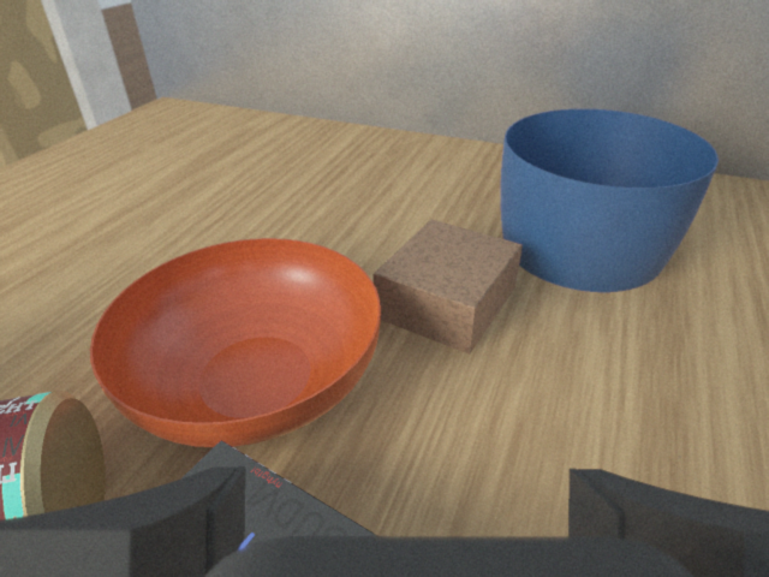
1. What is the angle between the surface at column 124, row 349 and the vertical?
Approx. 32 degrees
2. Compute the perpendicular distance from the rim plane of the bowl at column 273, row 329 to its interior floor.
Approx. 49 millimetres
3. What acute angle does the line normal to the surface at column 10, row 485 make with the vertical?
Approx. 37 degrees
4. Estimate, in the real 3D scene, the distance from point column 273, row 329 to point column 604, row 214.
Approx. 228 millimetres
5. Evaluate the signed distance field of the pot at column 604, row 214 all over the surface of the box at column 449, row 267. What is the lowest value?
Approx. 16 millimetres
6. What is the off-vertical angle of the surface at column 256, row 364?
Approx. 90 degrees
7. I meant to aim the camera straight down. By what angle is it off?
Approx. 53 degrees
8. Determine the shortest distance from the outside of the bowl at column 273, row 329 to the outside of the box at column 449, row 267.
Approx. 14 millimetres
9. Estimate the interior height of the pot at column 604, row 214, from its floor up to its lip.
Approx. 84 millimetres
